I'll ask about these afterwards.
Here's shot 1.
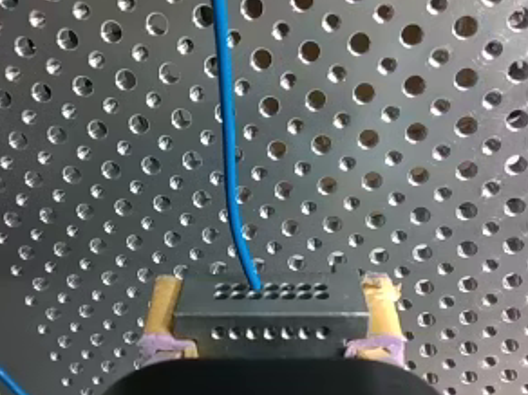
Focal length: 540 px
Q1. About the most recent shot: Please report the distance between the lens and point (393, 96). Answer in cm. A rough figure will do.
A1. 23

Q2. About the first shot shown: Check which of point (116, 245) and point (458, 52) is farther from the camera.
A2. point (116, 245)

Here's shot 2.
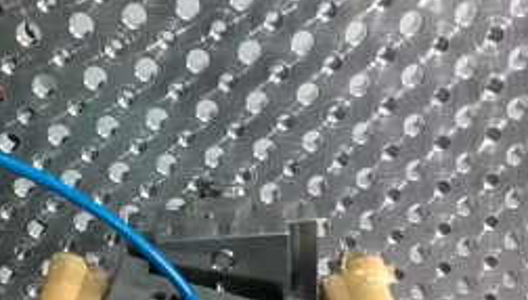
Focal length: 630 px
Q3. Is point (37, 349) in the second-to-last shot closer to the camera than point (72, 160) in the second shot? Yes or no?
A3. No

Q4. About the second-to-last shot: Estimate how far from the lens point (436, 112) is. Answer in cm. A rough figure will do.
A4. 23

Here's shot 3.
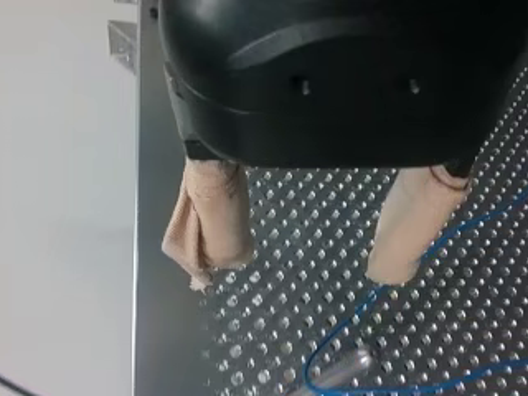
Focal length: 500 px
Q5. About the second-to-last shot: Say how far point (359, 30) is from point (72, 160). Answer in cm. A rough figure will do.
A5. 12

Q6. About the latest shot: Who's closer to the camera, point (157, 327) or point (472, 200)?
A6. point (157, 327)

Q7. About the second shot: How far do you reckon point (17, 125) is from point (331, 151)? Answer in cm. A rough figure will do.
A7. 13

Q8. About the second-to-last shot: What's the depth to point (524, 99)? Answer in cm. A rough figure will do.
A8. 26

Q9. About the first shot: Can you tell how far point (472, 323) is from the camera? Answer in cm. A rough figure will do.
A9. 27

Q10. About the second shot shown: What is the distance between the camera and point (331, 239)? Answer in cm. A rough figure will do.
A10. 27

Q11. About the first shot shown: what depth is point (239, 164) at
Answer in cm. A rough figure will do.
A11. 25

